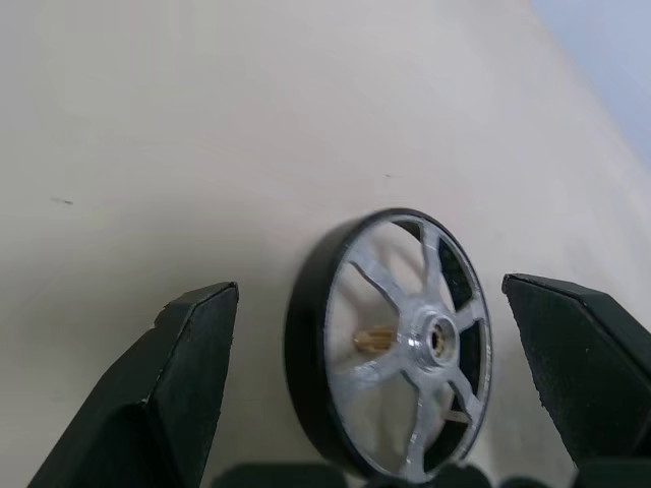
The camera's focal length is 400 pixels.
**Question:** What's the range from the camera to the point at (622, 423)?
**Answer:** ~6.2 cm

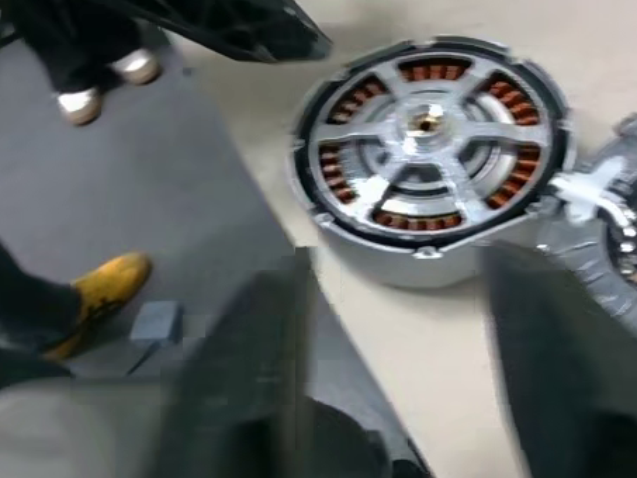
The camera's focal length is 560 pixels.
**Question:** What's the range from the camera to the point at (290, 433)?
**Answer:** ~6.6 cm

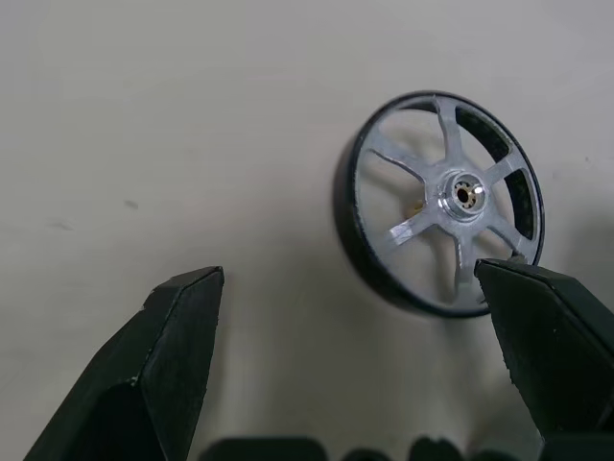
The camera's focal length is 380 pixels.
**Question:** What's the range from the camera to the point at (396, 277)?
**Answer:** ~12.2 cm

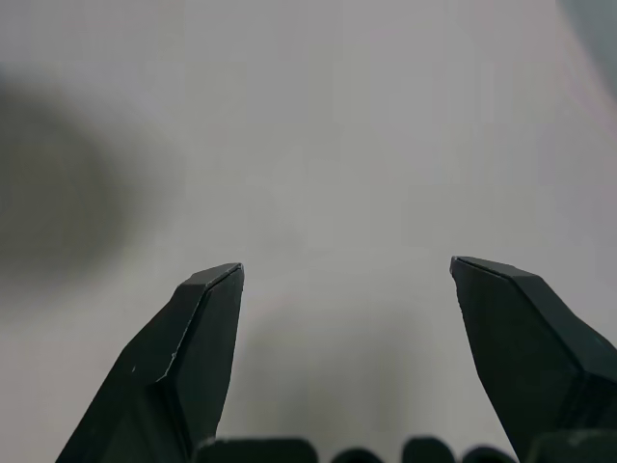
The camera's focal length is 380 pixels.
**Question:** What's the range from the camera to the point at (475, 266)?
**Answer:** ~9.0 cm

